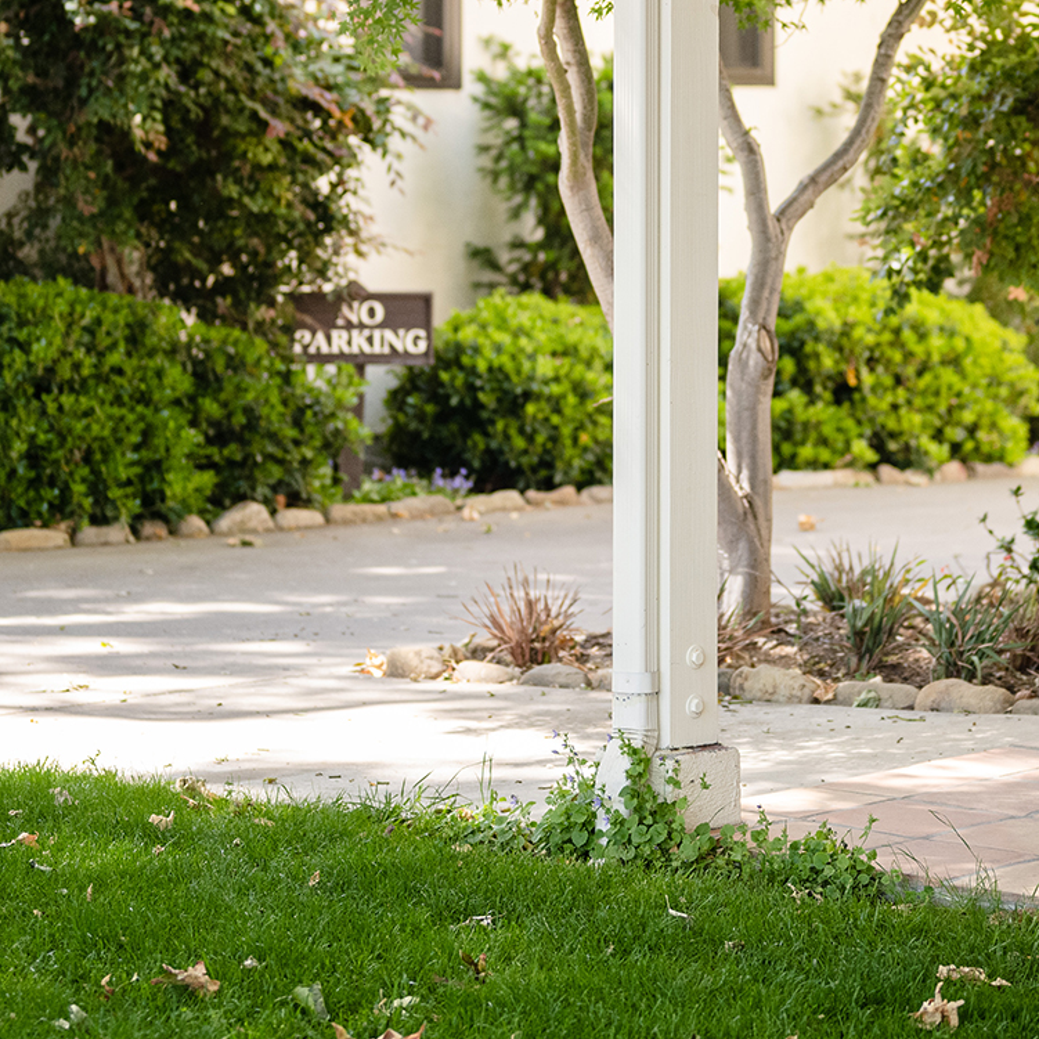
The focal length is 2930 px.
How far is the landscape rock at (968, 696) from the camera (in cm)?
784.0
